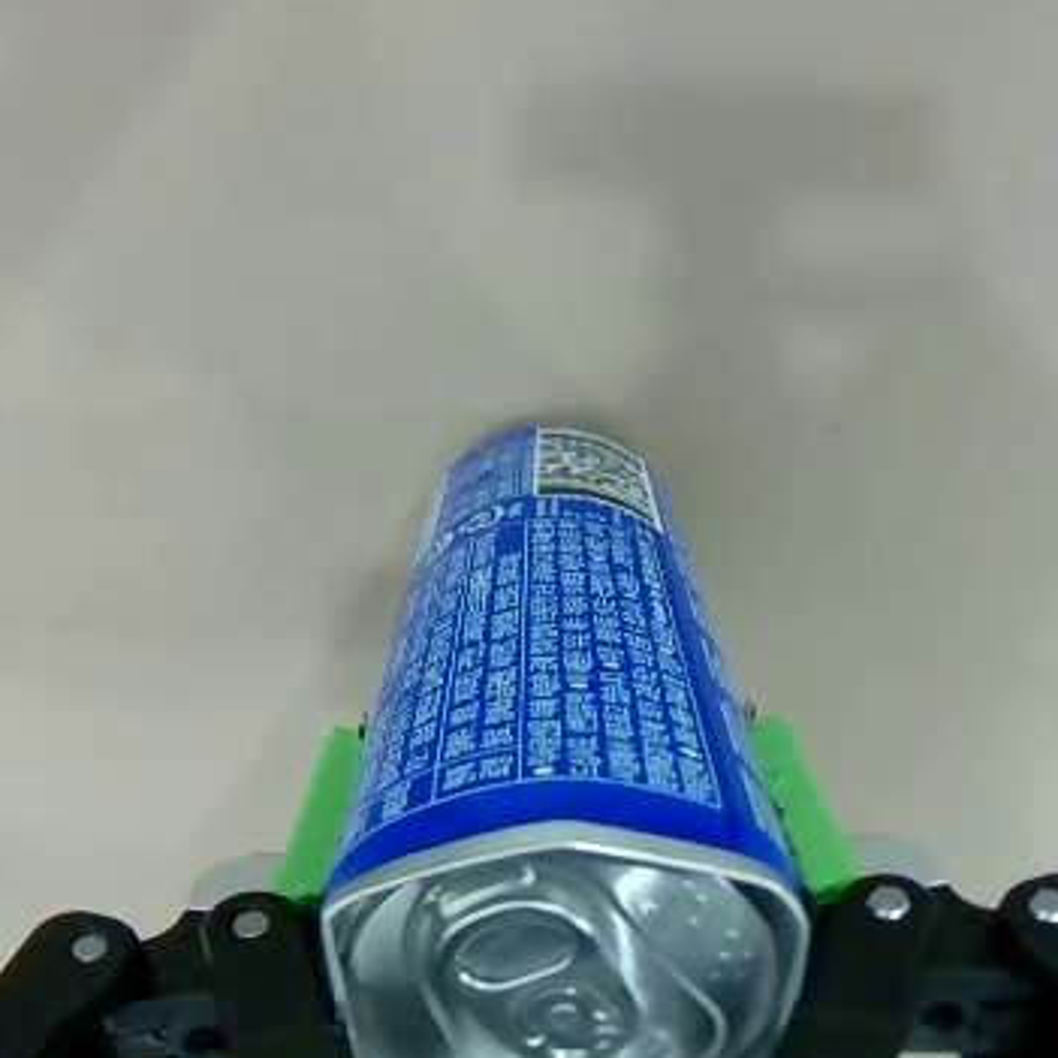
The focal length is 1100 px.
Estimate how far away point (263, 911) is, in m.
0.096
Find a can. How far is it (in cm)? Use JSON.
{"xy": [565, 920], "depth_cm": 8.8}
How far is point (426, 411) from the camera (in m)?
0.217
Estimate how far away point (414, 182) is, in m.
0.207
